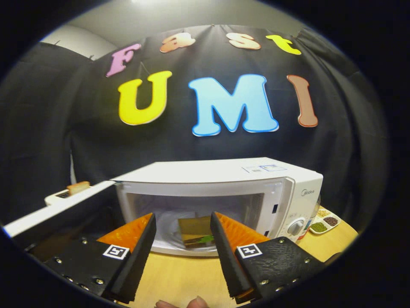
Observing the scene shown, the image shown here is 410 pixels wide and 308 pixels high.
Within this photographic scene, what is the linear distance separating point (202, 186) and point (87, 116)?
0.879 meters

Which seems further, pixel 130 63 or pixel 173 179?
pixel 130 63

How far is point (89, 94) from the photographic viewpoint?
1.993 ft

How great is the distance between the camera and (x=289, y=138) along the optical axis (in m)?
0.517

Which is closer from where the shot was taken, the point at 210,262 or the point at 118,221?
the point at 118,221

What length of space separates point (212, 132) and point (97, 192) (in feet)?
1.528

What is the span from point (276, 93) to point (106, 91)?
0.906m

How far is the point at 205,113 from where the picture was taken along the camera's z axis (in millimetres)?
550

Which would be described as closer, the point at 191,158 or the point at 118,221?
the point at 118,221

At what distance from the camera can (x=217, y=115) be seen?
0.545 metres

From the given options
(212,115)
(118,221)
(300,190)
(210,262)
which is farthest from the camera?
(212,115)

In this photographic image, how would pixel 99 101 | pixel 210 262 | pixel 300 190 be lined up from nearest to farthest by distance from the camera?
pixel 300 190 → pixel 210 262 → pixel 99 101

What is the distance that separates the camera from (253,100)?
0.523m

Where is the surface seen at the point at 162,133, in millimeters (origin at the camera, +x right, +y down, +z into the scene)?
(-181, -102, 577)

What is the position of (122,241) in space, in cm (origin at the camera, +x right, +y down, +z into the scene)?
(-6.0, 7.7, 7.3)

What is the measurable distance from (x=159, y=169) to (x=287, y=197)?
0.985ft

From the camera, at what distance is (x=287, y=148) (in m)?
0.522

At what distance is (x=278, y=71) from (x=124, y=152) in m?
0.897

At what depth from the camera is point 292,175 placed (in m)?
0.205

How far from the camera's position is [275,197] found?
0.681 ft

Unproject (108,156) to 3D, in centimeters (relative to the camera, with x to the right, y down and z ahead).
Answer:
(-49.9, 0.9, 60.8)

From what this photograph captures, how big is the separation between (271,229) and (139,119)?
0.673 meters

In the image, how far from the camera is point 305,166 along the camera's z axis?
51.8 centimetres
